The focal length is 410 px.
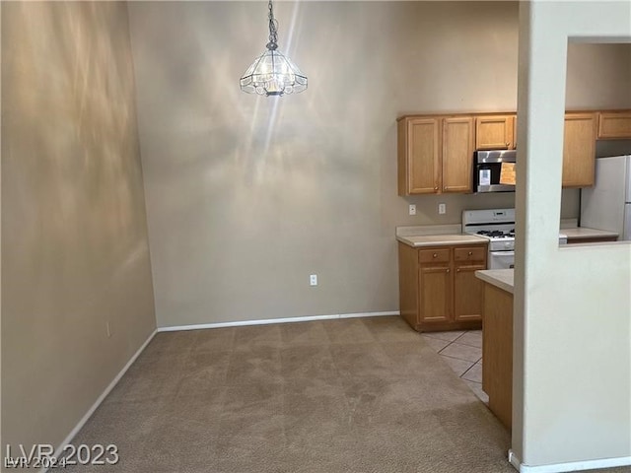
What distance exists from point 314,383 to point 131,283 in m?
1.92

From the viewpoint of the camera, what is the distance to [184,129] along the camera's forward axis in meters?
4.26

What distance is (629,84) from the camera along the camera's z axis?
455 centimetres

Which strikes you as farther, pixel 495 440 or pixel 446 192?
pixel 446 192

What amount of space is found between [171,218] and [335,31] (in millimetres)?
2647

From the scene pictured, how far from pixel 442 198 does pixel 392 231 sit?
0.66m

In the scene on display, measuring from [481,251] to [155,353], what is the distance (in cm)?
332

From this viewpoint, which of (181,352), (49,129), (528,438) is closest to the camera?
(528,438)

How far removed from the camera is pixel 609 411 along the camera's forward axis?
207cm

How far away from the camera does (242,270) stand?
177 inches

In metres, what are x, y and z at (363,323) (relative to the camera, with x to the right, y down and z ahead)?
(0.52, 0.95, 4.42)

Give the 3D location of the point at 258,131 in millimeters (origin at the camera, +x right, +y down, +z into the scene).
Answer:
(-602, -1115, 4312)

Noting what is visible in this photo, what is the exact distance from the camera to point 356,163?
445 centimetres

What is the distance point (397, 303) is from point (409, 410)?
2049 millimetres

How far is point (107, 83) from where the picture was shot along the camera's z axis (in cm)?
344

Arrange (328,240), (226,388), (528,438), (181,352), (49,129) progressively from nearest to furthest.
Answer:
(528,438), (49,129), (226,388), (181,352), (328,240)

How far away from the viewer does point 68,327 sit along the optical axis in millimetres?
2555

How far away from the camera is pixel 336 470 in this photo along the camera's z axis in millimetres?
2143

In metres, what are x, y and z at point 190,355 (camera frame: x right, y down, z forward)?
(-1.15, 1.10, 3.75)

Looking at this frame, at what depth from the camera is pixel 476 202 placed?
15.1ft

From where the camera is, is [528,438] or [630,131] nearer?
[528,438]

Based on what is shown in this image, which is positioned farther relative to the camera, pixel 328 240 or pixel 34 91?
pixel 328 240

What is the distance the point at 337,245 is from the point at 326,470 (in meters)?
2.67
